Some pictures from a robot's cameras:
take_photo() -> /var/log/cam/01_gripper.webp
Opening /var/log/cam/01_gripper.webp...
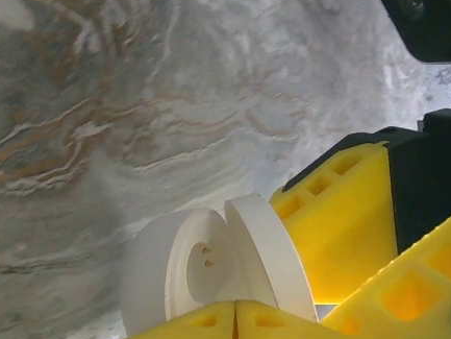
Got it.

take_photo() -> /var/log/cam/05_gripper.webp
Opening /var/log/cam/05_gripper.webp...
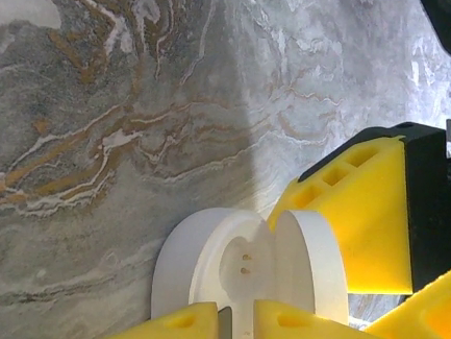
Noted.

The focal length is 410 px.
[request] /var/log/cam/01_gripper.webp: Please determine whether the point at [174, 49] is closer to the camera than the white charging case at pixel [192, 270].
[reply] No.
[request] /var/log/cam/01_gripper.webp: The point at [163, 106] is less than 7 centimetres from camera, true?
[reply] No.
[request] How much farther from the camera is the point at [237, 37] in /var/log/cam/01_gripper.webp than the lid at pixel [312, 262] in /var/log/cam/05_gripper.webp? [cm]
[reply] 5.9 centimetres.
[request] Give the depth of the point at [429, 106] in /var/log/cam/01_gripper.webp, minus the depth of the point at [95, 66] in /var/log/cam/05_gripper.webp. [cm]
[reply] 52.0 centimetres.
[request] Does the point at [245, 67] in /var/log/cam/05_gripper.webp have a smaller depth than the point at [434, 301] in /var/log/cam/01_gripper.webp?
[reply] No.
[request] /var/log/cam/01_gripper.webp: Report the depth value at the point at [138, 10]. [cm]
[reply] 11.6 centimetres.
